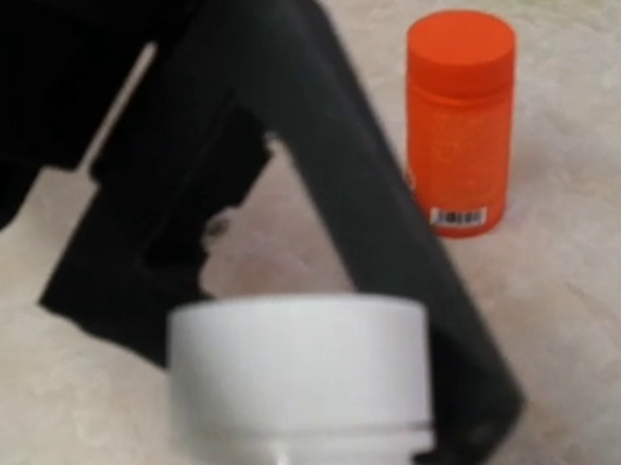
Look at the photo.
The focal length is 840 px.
The object referred to as the orange bottle at (459, 51) is roughly 115mm long.
The span of the orange bottle at (459, 51) from edge to edge is 48mm.
The Euclidean distance from the small white label at (464, 220) to the white bottle at (303, 416) measures 356mm.
